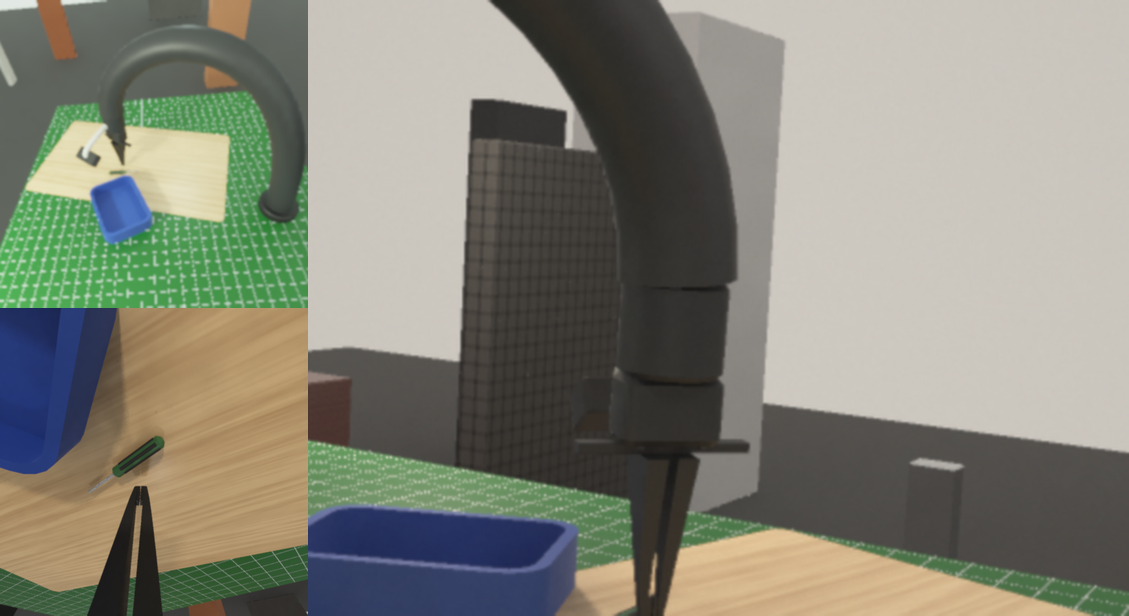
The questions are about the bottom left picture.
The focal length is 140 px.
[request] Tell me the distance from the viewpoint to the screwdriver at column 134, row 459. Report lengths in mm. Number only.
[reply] 107
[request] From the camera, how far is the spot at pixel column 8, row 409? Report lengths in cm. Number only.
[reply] 9.6
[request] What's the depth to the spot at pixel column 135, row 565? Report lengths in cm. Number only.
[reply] 22.5
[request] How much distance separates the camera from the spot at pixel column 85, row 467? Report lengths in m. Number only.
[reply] 0.124
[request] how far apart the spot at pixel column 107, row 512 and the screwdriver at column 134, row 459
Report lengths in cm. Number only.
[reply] 8.5
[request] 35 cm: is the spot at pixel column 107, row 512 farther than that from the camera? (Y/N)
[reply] N.
